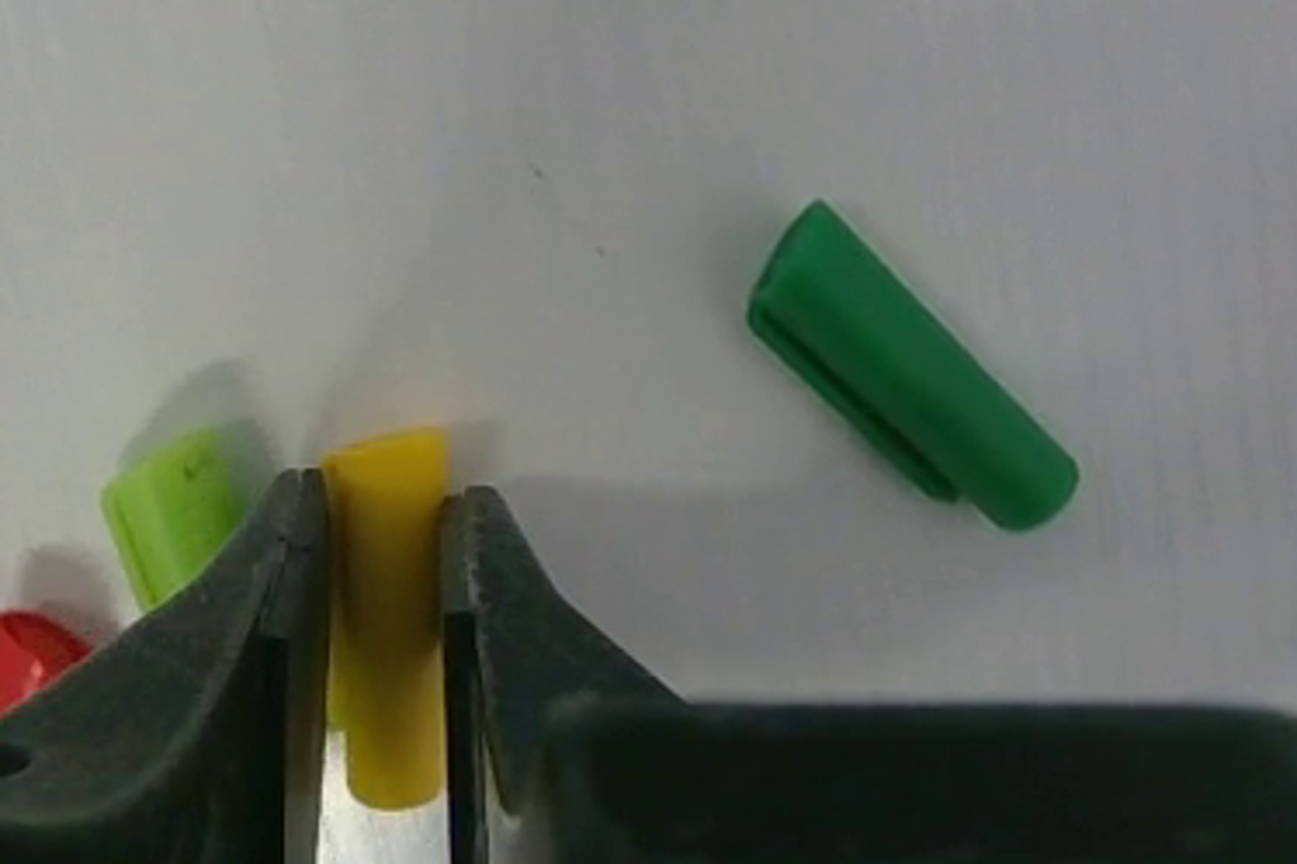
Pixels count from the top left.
In the photo, is the green cap located at [834, 314] right or left of the yellow-capped pen located at [390, 480]? Answer: right
which way does the yellow-capped pen located at [390, 480] move in the image to get to the green cap located at [834, 314], up or down? Answer: up
With the gripper camera view in mind, would the green cap located at [834, 314] be narrower than 3 cm? Answer: yes
